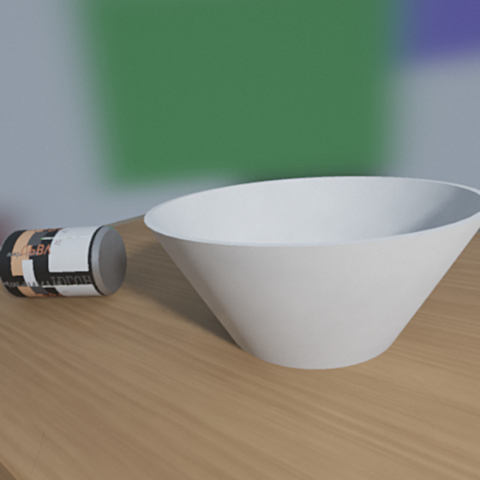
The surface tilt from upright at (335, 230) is 28°.
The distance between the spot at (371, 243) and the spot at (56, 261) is 318 millimetres.
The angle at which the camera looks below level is 16°.
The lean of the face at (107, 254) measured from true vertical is 0°.
